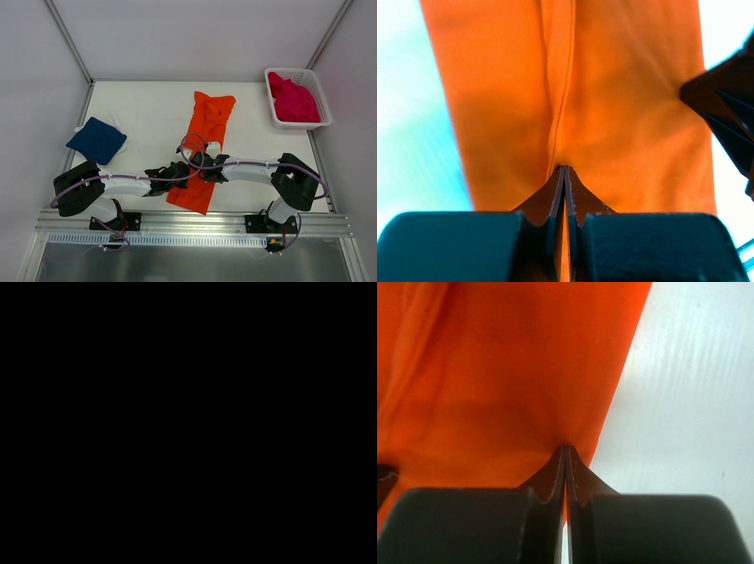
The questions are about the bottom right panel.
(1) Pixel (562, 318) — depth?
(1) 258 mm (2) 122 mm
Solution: (2) 122 mm
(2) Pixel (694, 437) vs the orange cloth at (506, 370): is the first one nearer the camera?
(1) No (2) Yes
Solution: (1) No
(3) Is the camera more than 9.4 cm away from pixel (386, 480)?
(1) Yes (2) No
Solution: (1) Yes
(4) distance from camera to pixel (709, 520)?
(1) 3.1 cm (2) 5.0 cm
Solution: (1) 3.1 cm
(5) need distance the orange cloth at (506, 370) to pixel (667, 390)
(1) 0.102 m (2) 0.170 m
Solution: (1) 0.102 m
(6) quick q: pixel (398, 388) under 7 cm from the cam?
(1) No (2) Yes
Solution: (1) No
